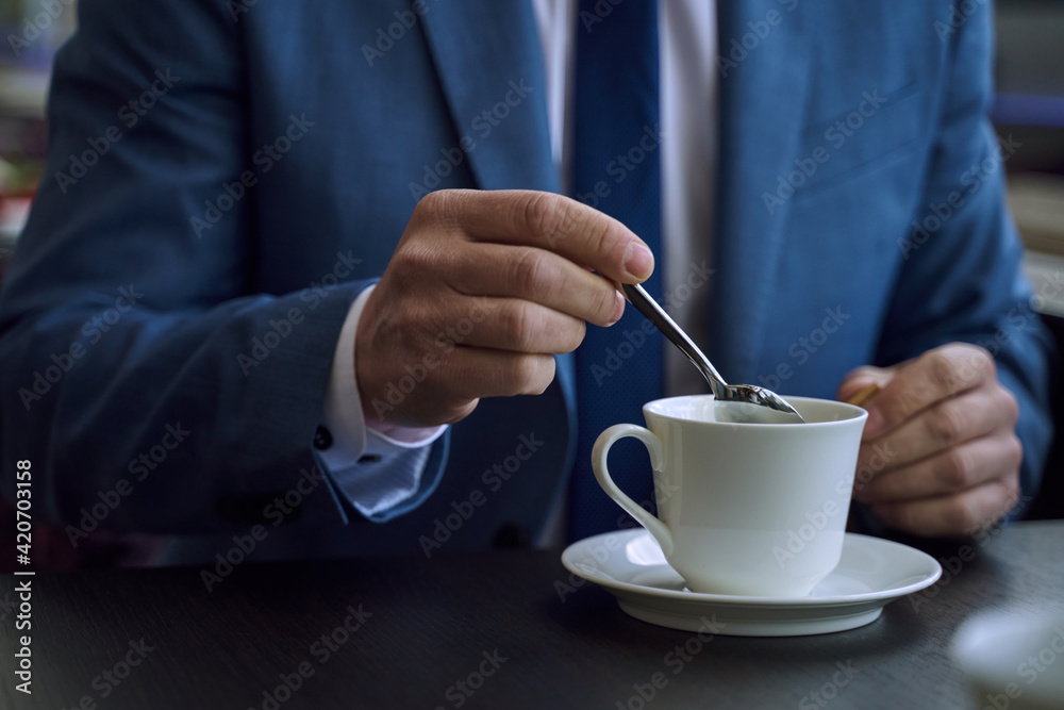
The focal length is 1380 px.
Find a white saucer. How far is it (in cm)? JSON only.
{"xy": [750, 614], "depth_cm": 50.1}
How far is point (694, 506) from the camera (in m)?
0.522
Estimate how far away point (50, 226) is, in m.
0.793
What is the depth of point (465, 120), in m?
0.775
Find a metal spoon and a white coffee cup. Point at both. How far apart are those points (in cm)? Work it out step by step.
Metal spoon: at (711, 370), depth ≈ 55.9 cm
White coffee cup: at (745, 493), depth ≈ 51.0 cm
Gap across the image ≈ 4.5 cm
Depth gap = 55.9 - 51.0 = 4.9 cm
Distance = √(gap across the image² + depth gap²) = √(4.5² + 4.9²) = 6.7 cm
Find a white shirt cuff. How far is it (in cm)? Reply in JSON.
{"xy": [352, 412], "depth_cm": 64.2}
